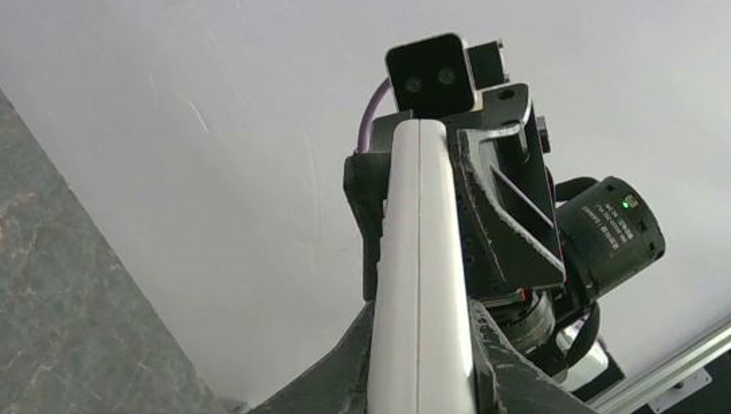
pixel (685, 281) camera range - 80.4 centimetres.
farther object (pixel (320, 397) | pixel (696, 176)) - Pixel (696, 176).
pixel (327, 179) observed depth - 80.3 centimetres.
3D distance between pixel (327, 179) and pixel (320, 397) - 72.3 centimetres.
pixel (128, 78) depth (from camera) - 80.0 centimetres.
